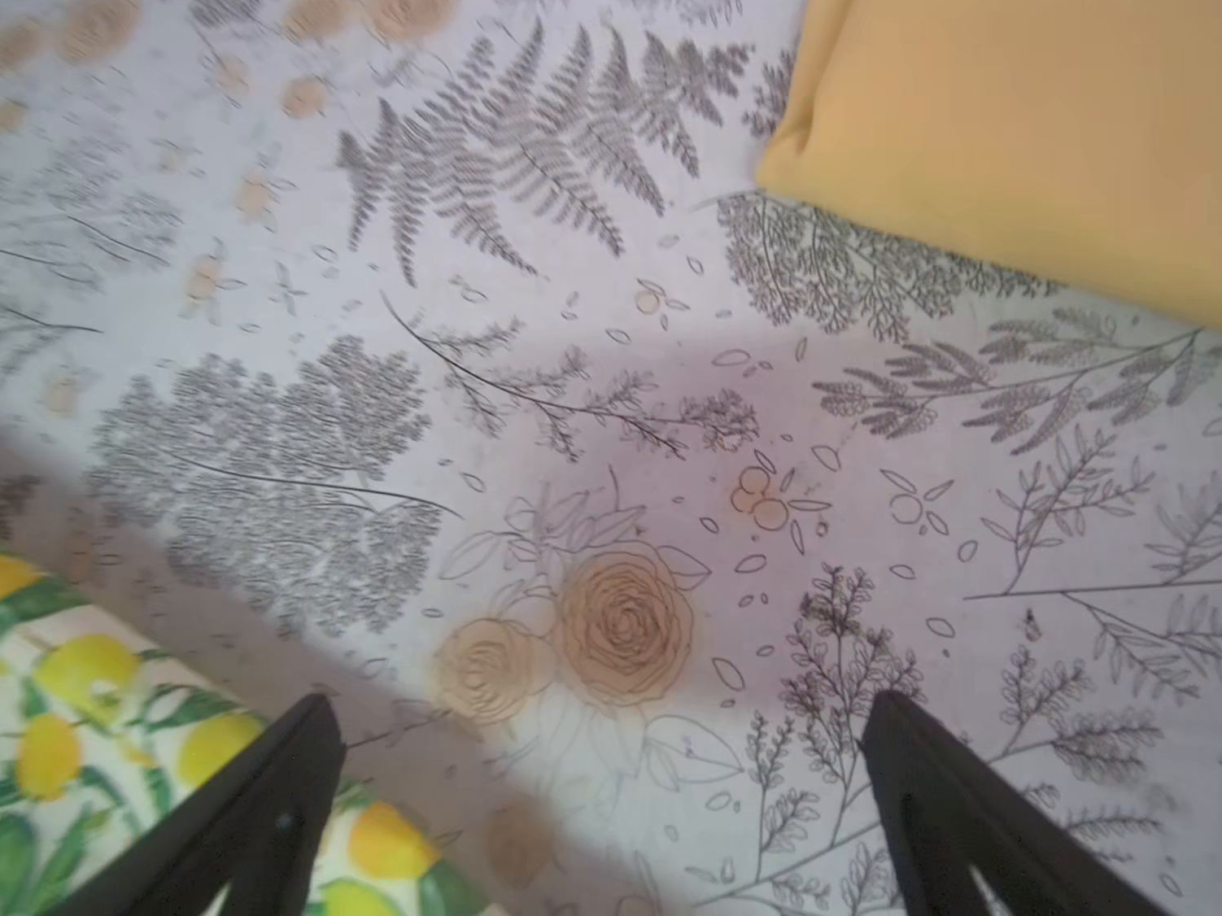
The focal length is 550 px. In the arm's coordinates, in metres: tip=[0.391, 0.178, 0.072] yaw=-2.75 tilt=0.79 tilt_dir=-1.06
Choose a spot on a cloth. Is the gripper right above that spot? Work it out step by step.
Cloth: pixel (1109, 117)
Going straight down, the gripper lands at: (630, 687)
Gap right in the picture ≈ 0.133 m
Gap up in the picture ≈ 0.139 m
Picture right, in the arm's axes = (cos(yaw), sin(yaw)) = (cos(-2.75), sin(-2.75)) = (-0.924, -0.382)
Picture up, in the arm's axes = (-sin(yaw), cos(yaw)) = (0.382, -0.924)
Move = gap right · picture right + gap up · picture up = 0.133 · (-0.924, -0.382) + 0.139 · (0.382, -0.924) = (-0.070, -0.179) m
Goal = tip + move = (0.391, 0.178) + (-0.070, -0.179) = (0.321, -0.001) m
Distance to move = √((-0.070)² + (-0.179)²) = 0.192 m
Lined up (within 0.02 m)? 0.192 ≥ 0.02, so no
